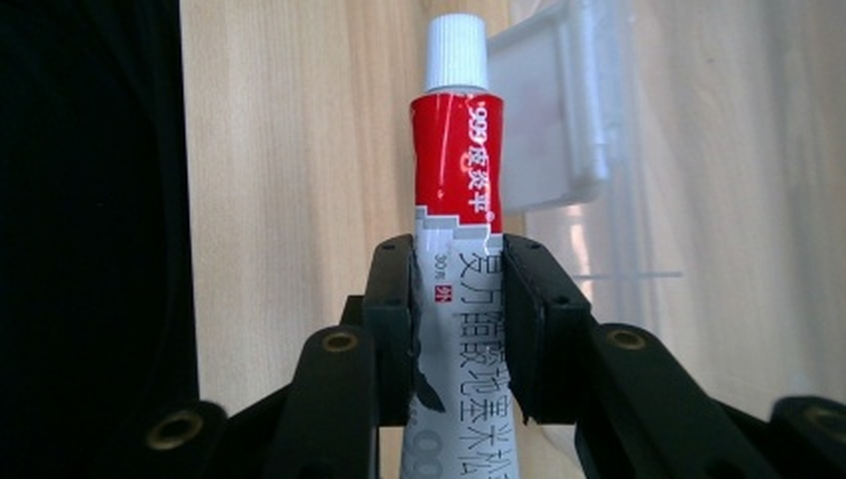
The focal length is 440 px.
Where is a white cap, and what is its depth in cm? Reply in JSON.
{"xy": [455, 68], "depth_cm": 9.5}
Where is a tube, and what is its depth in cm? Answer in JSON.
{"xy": [459, 444], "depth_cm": 9.1}
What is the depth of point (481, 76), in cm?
9.7
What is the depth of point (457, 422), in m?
0.092
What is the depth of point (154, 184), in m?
0.240
